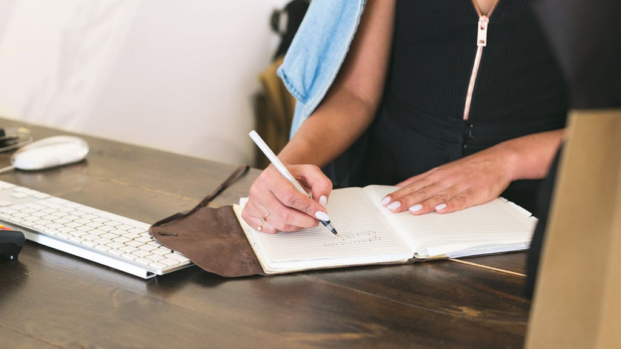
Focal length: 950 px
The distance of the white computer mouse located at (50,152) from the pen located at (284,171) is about 14.5 inches.
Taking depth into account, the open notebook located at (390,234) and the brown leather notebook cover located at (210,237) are 7.0 inches apart.
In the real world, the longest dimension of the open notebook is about 11.1 inches.
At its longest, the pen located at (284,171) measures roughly 5.4 inches.
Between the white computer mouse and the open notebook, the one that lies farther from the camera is the white computer mouse.
